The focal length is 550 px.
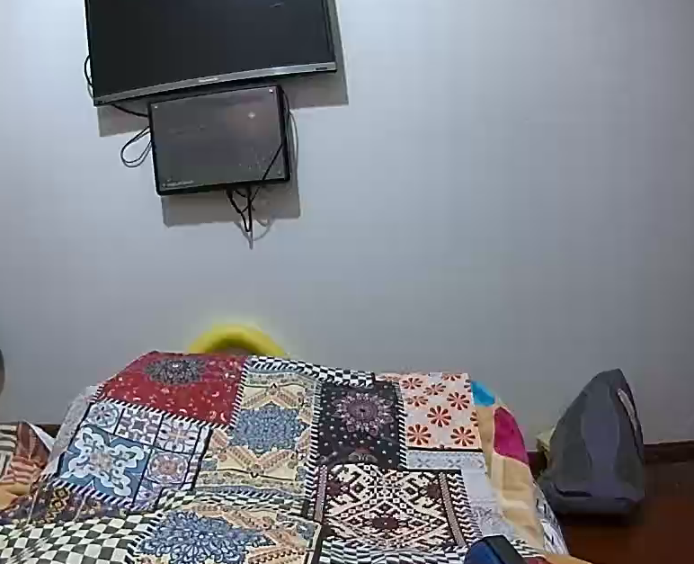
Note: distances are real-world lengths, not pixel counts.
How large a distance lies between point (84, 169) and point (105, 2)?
1.804ft

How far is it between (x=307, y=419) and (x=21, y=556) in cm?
50.7

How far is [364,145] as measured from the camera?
1585 millimetres

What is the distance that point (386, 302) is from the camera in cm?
166.0

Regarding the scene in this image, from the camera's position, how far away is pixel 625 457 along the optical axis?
1409 millimetres

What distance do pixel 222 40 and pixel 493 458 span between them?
1.285 metres

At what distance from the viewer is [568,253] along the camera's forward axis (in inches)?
64.03

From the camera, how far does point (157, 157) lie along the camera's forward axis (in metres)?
1.513

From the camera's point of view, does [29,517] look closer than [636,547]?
Yes

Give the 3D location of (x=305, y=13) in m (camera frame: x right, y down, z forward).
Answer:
(-0.080, -0.771, 1.456)

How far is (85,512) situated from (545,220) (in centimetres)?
145.3

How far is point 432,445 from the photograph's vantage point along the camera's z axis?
2.765 feet

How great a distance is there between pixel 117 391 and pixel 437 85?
4.020 ft

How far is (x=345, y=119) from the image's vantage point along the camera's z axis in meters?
1.572

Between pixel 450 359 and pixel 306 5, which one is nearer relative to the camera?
pixel 306 5

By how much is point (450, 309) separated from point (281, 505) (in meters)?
1.081

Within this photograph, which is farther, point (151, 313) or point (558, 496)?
point (151, 313)

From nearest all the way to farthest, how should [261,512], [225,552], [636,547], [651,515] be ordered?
[225,552]
[261,512]
[636,547]
[651,515]

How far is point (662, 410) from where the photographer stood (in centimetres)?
171.0

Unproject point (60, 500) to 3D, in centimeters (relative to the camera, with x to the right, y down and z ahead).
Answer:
(-38.7, 29.3, 64.2)

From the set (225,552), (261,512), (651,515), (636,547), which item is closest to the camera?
(225,552)

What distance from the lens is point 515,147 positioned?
1.583 meters

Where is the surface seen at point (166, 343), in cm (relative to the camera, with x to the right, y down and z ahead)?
(-56.7, 18.8, 168.0)
